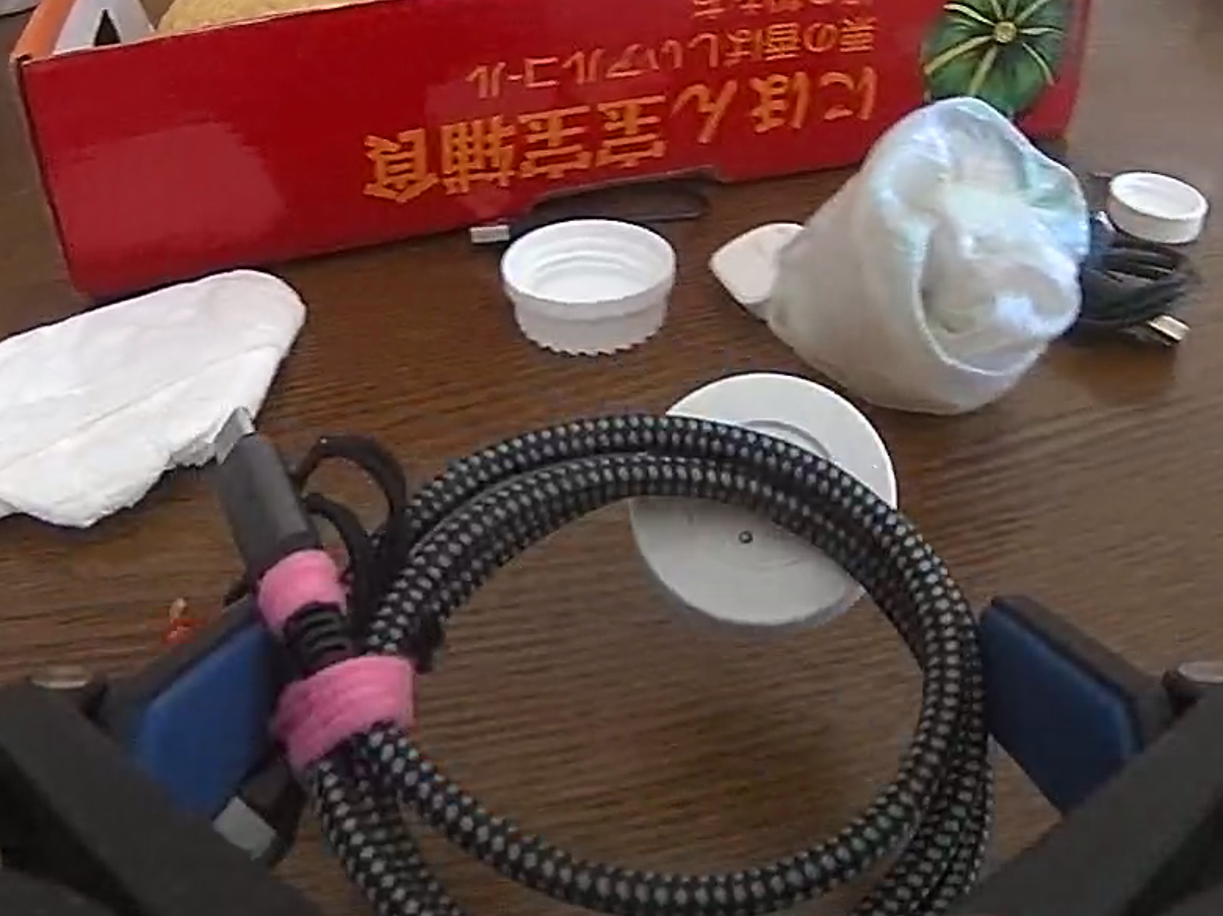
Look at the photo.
[request] If you spun the picture half a turn, which of the white jar lid or the white round disc would sit lower in the frame? Answer in JSON.
[reply] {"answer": "the white jar lid"}
[request] Which half of the frame is the better place to drop a tool that must not touch the part of the folded white cloth at pixel 85,407, right or left? Answer in JSON.
[reply] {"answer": "right"}
[request] Cutting a taut straight cable from the camera to each object, which object, the white jar lid or the white round disc, gets the shorter cable? Answer in JSON.
[reply] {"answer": "the white round disc"}
